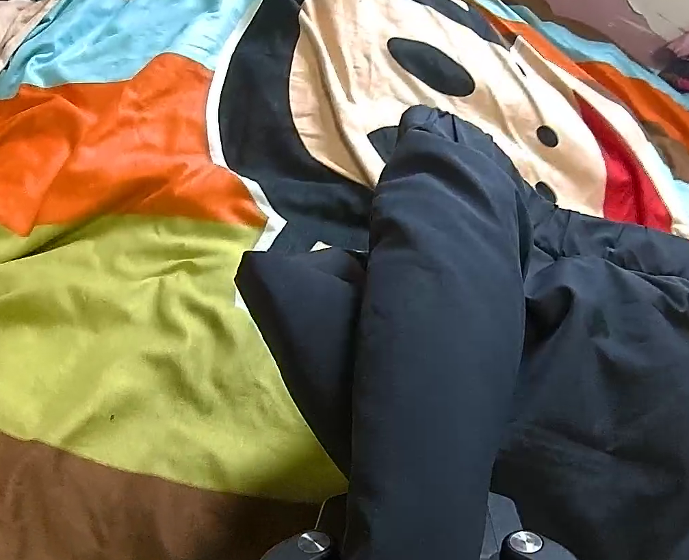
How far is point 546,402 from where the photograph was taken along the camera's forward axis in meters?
0.131

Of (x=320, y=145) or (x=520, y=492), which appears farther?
(x=320, y=145)

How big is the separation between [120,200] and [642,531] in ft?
1.264

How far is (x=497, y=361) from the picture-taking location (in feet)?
0.294

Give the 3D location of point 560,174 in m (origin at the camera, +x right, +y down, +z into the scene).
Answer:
(0.245, -0.133, 0.433)

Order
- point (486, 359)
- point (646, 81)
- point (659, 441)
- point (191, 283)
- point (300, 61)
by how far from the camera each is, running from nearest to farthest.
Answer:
1. point (486, 359)
2. point (659, 441)
3. point (191, 283)
4. point (300, 61)
5. point (646, 81)

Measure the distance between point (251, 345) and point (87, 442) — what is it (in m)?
0.115

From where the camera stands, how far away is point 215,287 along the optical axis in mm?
287

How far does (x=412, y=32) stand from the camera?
1.448 ft

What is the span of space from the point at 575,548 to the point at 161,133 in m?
0.409

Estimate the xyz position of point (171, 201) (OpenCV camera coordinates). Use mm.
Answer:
(-139, -66, 312)

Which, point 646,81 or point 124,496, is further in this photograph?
point 646,81

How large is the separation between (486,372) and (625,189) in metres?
0.493

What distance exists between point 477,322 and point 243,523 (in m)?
0.158

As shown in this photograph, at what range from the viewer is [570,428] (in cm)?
12.5

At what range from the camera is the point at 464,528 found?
66mm

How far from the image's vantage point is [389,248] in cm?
10.2

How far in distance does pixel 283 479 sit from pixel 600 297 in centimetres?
17.4

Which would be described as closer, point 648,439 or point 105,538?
point 648,439

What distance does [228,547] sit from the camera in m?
0.165

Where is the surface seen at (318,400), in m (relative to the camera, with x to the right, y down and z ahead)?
(-0.007, 0.030, 0.101)

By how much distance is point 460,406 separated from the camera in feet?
0.261

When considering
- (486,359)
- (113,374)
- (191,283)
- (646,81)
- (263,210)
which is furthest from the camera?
(646,81)
